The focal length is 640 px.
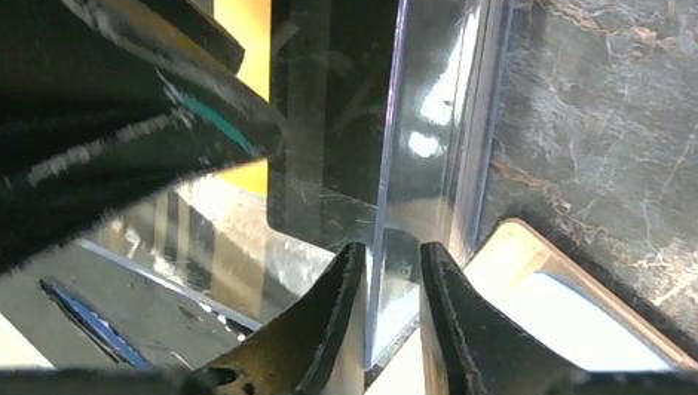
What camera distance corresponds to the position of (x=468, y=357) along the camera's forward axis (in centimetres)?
8.1

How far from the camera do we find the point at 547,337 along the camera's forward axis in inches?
6.91

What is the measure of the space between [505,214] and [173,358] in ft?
0.589

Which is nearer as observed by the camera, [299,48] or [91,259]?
[299,48]

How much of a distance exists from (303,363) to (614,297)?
0.117 meters

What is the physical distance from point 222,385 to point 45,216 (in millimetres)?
79

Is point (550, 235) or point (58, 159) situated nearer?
point (58, 159)

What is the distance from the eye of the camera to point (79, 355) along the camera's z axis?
332 millimetres

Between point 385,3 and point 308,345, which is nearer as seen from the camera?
point 308,345

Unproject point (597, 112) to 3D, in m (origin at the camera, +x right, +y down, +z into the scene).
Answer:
(0.063, -0.022, 0.157)

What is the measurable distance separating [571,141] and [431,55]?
0.044 metres

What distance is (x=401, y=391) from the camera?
22.3 centimetres

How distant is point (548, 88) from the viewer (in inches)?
6.38

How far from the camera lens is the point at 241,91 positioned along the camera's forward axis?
14.3 cm

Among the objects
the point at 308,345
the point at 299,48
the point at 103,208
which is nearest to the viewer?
the point at 308,345

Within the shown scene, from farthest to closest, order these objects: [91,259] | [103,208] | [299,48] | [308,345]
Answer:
[91,259] → [299,48] → [103,208] → [308,345]

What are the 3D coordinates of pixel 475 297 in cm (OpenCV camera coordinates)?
(2.1, 1.7, 10.5)

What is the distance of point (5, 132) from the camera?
116 mm

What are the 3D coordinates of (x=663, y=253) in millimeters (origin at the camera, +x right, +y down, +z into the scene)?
(81, 14, 159)

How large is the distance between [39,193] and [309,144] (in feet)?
0.308

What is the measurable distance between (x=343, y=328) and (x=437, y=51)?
0.086 meters

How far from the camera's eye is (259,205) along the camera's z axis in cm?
23.3

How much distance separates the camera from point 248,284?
25.3cm
